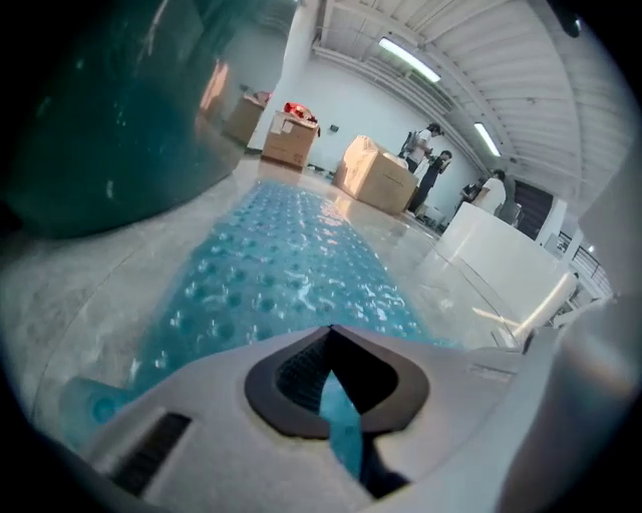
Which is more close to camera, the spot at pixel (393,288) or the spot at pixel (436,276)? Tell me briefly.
The spot at pixel (393,288) is nearer the lens.
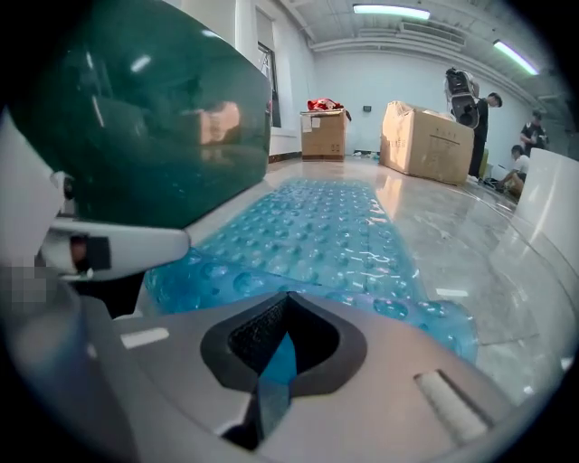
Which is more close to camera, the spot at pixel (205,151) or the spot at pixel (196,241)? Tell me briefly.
The spot at pixel (196,241) is nearer the lens.
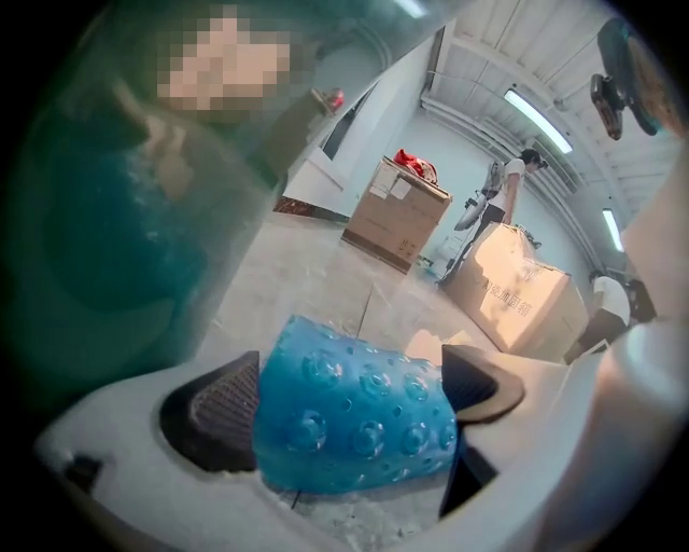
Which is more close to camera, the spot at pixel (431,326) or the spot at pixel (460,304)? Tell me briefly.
The spot at pixel (431,326) is nearer the lens.
